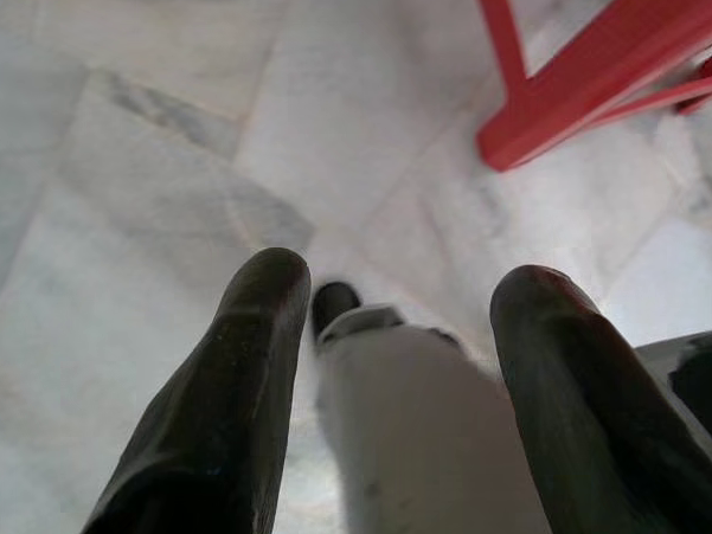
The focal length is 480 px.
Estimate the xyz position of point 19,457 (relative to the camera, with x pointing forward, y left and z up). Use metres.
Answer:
(0.610, 0.418, -0.237)

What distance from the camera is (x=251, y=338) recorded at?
0.07m

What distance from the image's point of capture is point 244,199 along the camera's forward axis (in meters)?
0.62

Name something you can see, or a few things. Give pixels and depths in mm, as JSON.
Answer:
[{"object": "stool leg", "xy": [576, 89], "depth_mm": 433}]

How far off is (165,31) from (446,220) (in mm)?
432

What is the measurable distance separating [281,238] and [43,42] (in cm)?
38.1

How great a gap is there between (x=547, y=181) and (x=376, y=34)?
0.30 m

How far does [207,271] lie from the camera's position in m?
0.62

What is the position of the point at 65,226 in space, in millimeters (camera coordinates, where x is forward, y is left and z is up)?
(610, 362, 50)

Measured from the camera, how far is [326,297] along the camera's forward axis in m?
0.61

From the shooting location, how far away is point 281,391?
0.249 feet

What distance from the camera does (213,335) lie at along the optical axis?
0.229ft

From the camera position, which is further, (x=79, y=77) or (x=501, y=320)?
(x=79, y=77)

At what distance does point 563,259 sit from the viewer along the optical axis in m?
0.65

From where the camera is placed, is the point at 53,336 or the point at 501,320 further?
the point at 53,336

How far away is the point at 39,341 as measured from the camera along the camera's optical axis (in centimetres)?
60.9

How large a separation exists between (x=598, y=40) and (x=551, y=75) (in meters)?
0.07
